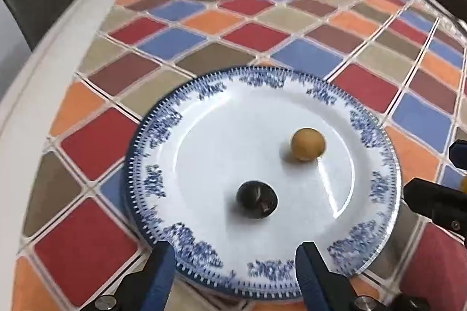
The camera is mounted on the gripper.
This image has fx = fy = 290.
**Question:** Which way, left or right, is the correct direction to pan the camera to centre the tan round fruit at (308, 145)?
**Answer:** Right.

**Question:** To tow the blue-rimmed white plate at (163, 157) further from the centre of the photo, which side of it should the rope be tied to, right or left?
**Answer:** Left.

